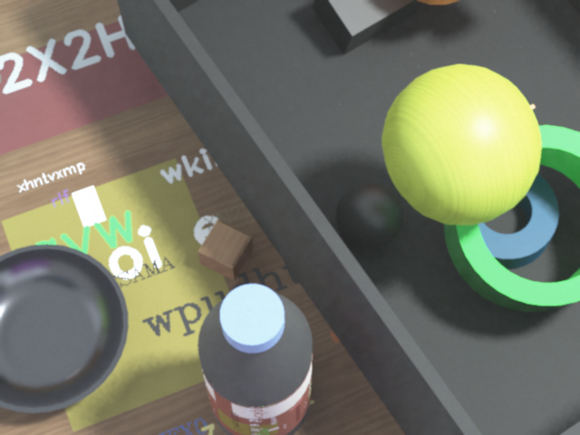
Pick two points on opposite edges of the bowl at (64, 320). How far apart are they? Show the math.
Real size ≈ 9.6 cm
Edge pixels: (64, 246), (64, 407)
Apparent size = 407 - 246 = 161 px
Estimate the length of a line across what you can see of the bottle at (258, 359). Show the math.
Real size ≈ 5.5 cm
Edge pixels: (199, 359), (311, 359)
Apparent size = 311 - 199 = 112 px
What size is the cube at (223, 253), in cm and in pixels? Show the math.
Real size ≈ 2.8 cm
Edge pixels: (215, 270), (236, 229)
Apparent size = √((236 - 215)² + (270 - 229)²) = 46 px
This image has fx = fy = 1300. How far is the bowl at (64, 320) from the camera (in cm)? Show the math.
Depth = focal length × real size / apparent size = 1300 × 9.6 / 161 = 77.5 cm
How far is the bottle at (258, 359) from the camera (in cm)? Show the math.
Depth = focal length × real size / apparent size = 1300 × 5.5 / 112 = 63.8 cm
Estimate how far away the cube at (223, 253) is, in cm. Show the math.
Depth = focal length × real size / apparent size = 1300 × 2.8 / 46 = 79.1 cm
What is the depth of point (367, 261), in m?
0.777
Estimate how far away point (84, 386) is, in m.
0.737
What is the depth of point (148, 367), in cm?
75.6
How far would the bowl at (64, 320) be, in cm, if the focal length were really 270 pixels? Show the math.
Depth = focal length × real size / apparent size = 270 × 9.6 / 161 = 16.1 cm
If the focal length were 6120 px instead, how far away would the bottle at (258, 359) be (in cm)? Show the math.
Depth = focal length × real size / apparent size = 6120 × 5.5 / 112 = 300.5 cm
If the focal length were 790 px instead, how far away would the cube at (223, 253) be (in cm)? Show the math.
Depth = focal length × real size / apparent size = 790 × 2.8 / 46 = 48.1 cm
